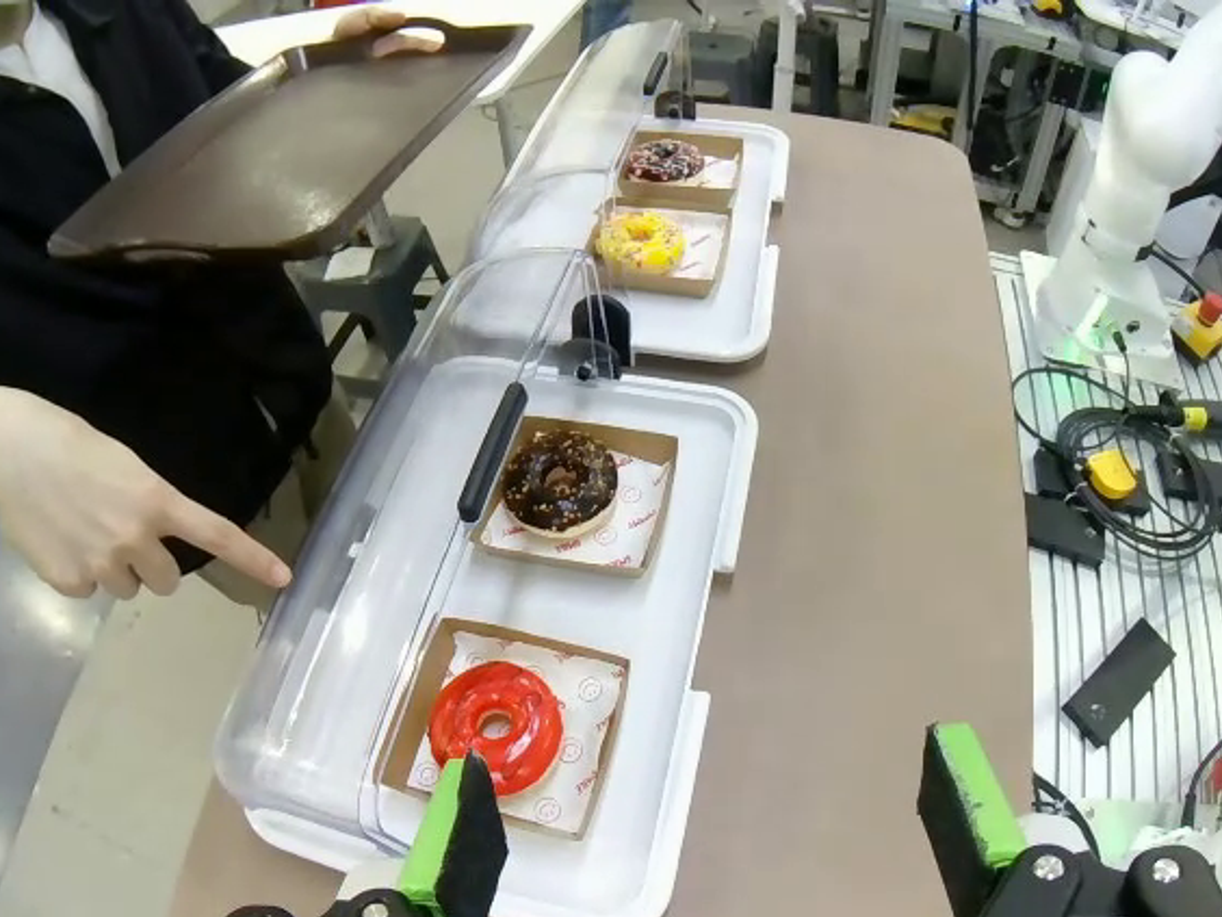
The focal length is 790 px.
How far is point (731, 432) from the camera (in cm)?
66.1
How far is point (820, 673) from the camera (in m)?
0.56
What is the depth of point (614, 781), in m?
0.51
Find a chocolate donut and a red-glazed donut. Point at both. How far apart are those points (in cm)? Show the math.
Chocolate donut: pixel (560, 478), depth ≈ 62.3 cm
Red-glazed donut: pixel (497, 688), depth ≈ 51.9 cm
Difference in the image plane ≈ 15.2 cm
Depth difference = 62.3 - 51.9 = 10.4 cm
Distance = √(difference in the image plane² + depth difference²) = √(15.2² + 10.4²) = 18.4 cm
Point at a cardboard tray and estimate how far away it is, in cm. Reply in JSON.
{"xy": [414, 727], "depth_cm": 51.5}
